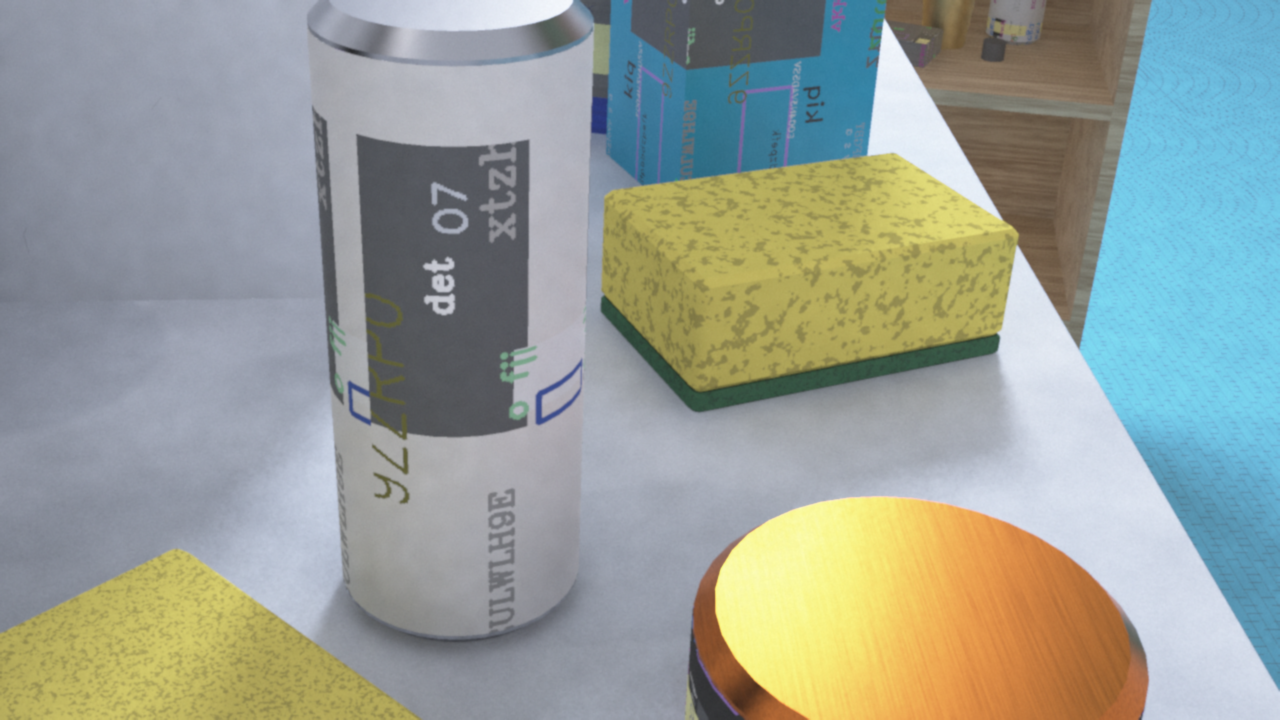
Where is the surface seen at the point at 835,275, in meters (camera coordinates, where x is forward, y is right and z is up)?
(0.410, 0.053, 0.023)

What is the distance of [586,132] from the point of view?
28.6 centimetres

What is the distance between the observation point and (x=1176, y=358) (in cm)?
226.9

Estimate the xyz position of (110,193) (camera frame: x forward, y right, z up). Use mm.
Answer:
(441, -154, 48)

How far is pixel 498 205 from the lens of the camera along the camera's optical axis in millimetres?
274

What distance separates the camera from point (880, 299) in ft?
1.382

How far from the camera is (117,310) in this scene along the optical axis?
17.79 inches

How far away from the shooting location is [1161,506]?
383mm

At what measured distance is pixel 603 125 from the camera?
1.961 ft

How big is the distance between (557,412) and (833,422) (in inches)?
5.02

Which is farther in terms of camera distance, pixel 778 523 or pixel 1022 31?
pixel 1022 31

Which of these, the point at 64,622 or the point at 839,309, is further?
the point at 839,309

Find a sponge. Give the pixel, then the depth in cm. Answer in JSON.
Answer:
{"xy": [802, 277], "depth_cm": 40.6}

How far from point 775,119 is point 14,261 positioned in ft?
0.825

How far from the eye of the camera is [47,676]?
26.8 cm

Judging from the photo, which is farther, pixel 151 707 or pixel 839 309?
pixel 839 309

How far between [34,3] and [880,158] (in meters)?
0.251

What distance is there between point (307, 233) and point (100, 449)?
0.099 m
